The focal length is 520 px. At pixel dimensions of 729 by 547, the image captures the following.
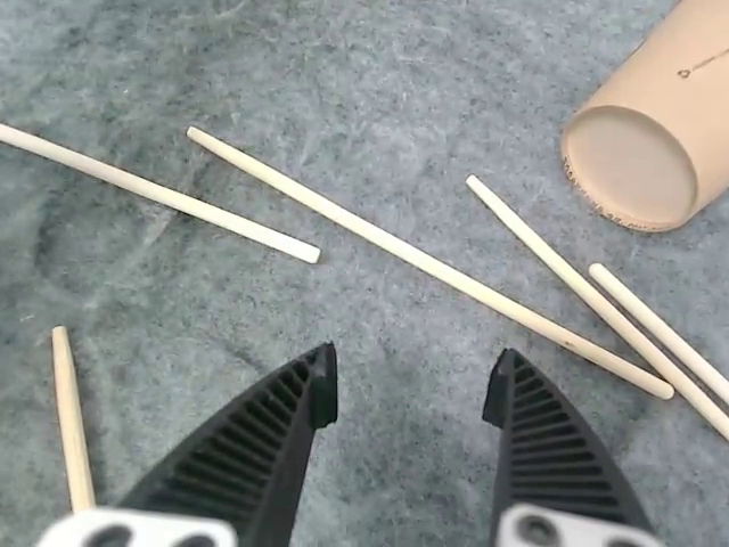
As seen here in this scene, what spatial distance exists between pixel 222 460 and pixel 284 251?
9.8 cm

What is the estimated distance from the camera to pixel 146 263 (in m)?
0.18

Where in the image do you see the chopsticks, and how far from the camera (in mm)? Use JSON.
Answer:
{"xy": [422, 262], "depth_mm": 182}

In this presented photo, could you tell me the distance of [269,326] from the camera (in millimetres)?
171

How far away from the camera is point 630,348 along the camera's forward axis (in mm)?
176

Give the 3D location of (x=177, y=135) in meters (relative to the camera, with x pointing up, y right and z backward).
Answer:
(0.051, -0.070, -0.200)

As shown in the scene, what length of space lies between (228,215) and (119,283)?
0.139 ft

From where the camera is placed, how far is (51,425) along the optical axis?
0.16m

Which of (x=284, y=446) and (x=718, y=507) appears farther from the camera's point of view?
(x=718, y=507)

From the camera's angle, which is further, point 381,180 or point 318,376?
point 381,180

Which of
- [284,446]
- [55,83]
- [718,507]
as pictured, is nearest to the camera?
[284,446]

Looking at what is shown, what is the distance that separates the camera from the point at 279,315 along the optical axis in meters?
0.17

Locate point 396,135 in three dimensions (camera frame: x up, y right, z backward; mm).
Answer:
(53, 15, -205)

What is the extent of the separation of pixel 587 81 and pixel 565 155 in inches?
1.82

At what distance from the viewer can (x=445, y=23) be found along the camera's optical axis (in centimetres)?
23.2

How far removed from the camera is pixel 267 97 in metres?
0.21

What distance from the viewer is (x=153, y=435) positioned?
15.6 centimetres

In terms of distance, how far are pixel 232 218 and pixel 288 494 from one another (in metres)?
0.11
